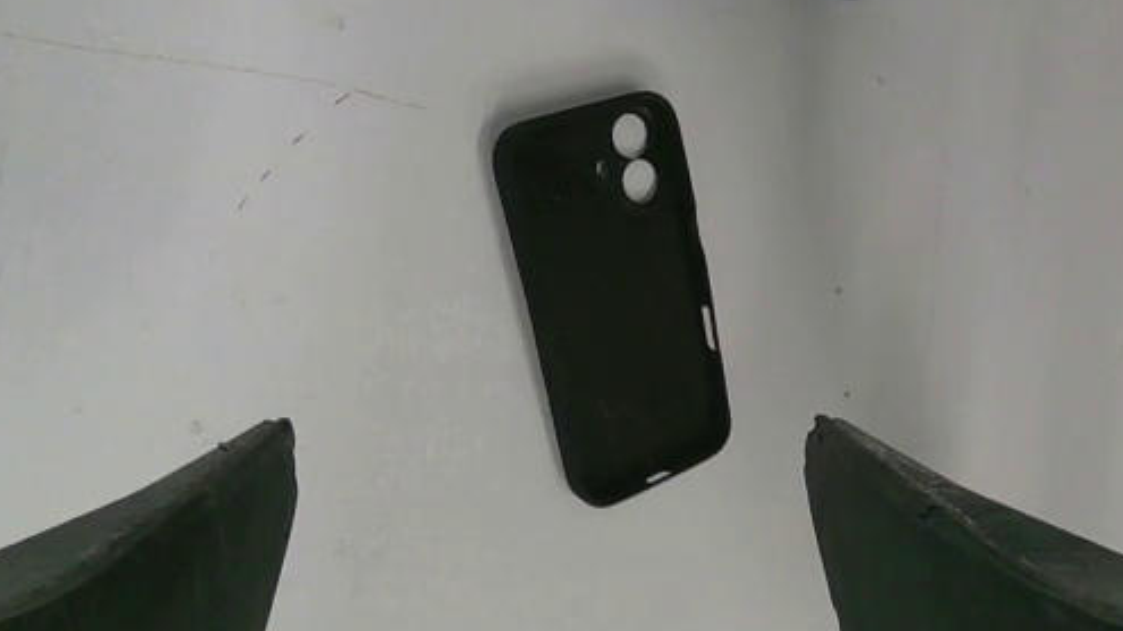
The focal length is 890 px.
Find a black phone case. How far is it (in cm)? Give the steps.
Location: (611, 268)
Opposite edges: (577, 109), (664, 481)
Size in the image = √((664 − 577)² + (481 − 109)²) = 382 px
Physical size ≈ 15.3 cm
Distance from the camera = focal length × physical size / size in the image = 890 × 15.3 / 382 = 35.6 cm
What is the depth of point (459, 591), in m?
0.331
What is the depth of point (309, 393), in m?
0.295
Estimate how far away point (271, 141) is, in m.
0.278
